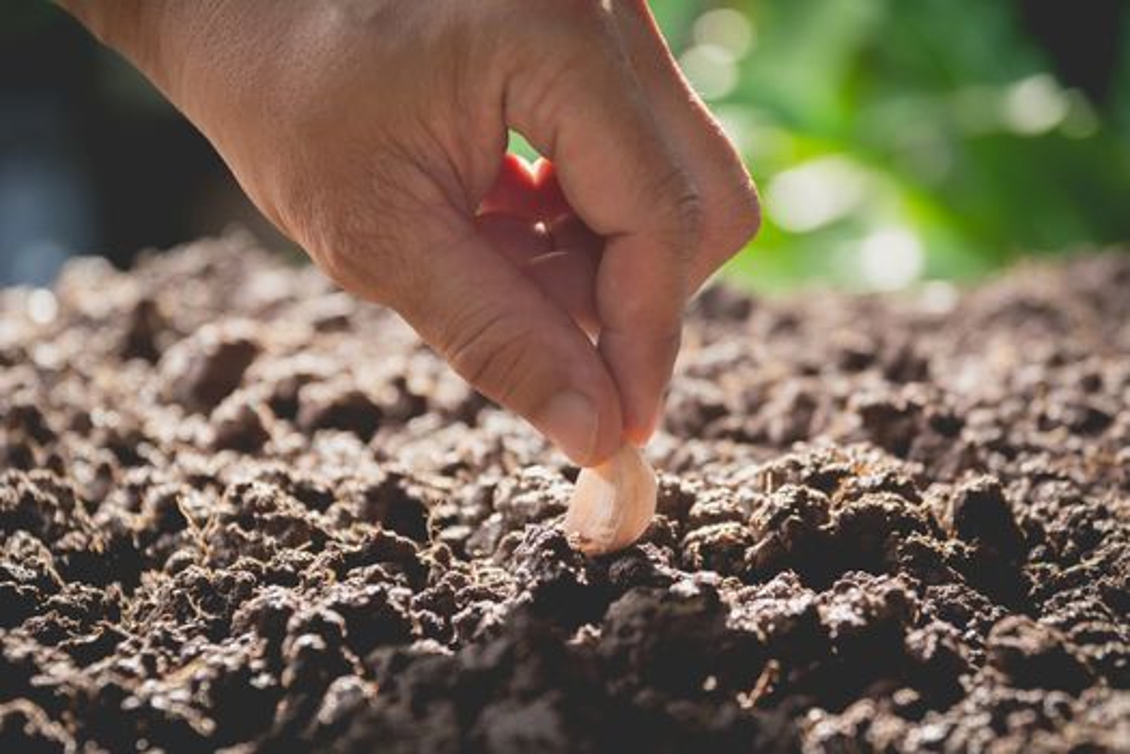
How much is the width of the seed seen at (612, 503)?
16 millimeters.
